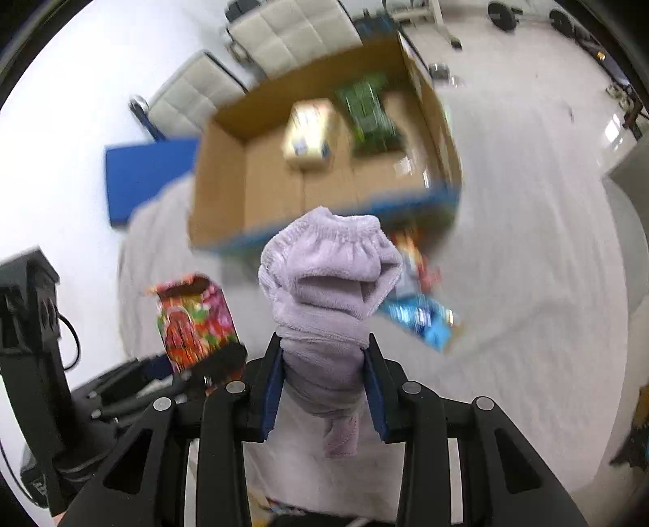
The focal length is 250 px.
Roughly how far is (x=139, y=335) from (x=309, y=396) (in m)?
0.637

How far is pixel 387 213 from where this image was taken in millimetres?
247

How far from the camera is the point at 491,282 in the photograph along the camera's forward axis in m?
0.244

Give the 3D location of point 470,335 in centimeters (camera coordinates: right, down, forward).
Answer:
(17.2, 7.4, 24.8)

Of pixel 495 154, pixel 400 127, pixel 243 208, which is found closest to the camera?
pixel 495 154

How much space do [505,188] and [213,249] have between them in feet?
1.305

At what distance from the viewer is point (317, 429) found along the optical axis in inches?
11.84

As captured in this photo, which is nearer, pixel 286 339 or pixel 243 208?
pixel 286 339

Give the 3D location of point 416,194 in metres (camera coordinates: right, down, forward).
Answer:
(0.086, -0.070, 0.210)

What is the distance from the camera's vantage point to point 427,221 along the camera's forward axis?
0.281m

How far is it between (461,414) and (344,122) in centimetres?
40.2

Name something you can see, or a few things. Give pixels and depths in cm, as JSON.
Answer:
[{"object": "lilac sock", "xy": [328, 283], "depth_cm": 9.9}]

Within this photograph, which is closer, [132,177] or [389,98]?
[389,98]

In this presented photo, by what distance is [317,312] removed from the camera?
9.9cm

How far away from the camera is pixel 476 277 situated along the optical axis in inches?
10.02

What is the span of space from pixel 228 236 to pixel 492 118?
44.8cm

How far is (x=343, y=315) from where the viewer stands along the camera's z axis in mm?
99

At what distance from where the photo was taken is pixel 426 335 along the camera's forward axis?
272 millimetres
